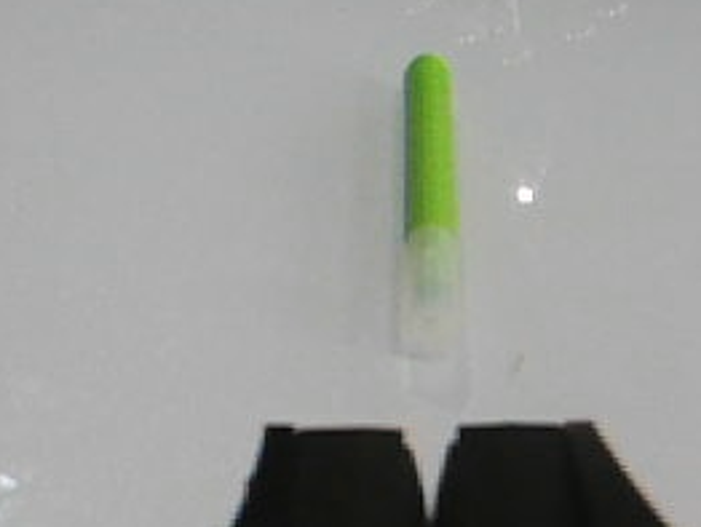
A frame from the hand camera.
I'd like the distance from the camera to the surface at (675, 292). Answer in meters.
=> It's roughly 0.376 meters from the lens.
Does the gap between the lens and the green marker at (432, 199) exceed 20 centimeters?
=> yes
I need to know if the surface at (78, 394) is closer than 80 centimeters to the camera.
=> yes
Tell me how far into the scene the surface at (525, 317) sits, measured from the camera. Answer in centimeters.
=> Roughly 36.3 centimeters.
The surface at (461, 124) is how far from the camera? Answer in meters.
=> I'd estimate 0.436 meters.
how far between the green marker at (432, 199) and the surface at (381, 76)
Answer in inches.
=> Just about 3.5 inches.
